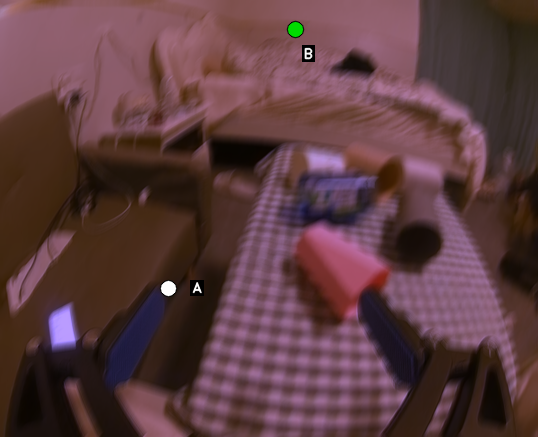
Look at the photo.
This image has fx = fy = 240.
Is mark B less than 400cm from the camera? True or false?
True.
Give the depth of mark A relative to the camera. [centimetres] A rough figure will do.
57
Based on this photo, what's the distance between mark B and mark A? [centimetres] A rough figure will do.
272
